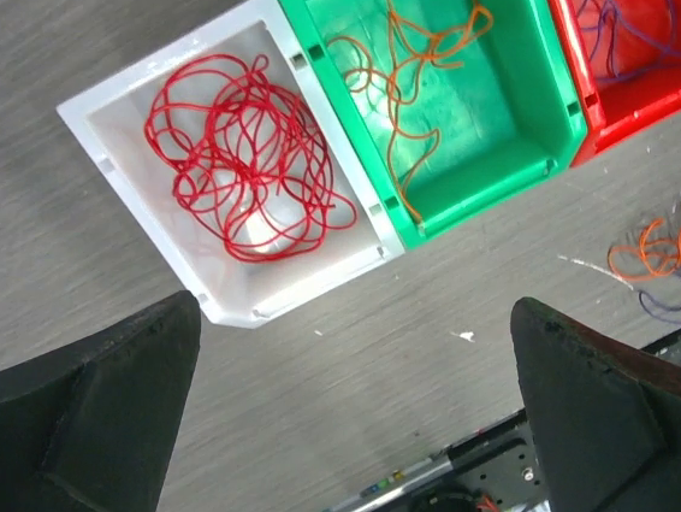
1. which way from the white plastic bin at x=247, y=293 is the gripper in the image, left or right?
right
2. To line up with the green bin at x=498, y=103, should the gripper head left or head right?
right
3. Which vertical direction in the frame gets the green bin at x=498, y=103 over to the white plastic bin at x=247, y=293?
down
